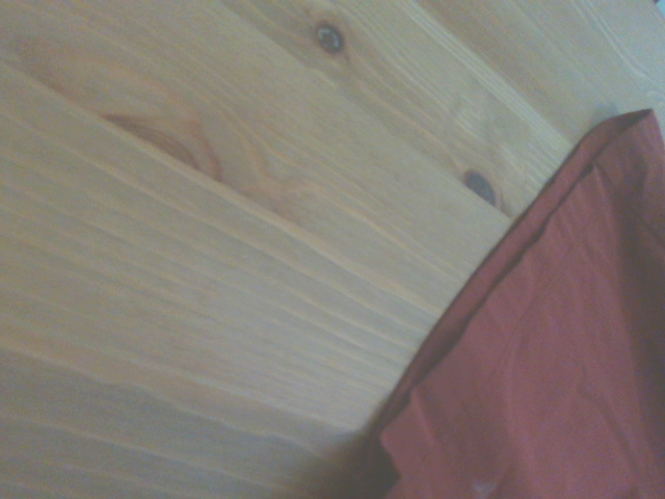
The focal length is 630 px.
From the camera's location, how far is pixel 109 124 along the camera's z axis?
14.0 cm

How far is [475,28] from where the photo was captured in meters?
0.25

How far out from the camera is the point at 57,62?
0.14 m

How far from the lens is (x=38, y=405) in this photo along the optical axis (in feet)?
0.39

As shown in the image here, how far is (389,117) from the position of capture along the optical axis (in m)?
0.21

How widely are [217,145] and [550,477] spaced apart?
16.7cm

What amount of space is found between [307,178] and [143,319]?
0.208 feet

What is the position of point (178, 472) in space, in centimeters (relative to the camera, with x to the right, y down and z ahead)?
(-3.2, 4.6, 13.6)

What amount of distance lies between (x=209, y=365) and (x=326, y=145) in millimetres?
75

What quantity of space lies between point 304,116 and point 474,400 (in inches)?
4.12

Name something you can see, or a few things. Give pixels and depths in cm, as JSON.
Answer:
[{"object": "shorts", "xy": [540, 364], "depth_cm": 23.7}]

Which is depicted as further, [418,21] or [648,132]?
[648,132]

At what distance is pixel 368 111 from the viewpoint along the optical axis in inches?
7.87

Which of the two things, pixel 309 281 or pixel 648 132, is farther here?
pixel 648 132

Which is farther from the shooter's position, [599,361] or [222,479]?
[599,361]

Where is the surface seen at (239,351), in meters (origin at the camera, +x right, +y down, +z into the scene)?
(-0.022, 0.023, 0.152)

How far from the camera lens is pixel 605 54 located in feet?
1.12

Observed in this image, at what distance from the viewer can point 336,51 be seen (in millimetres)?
195
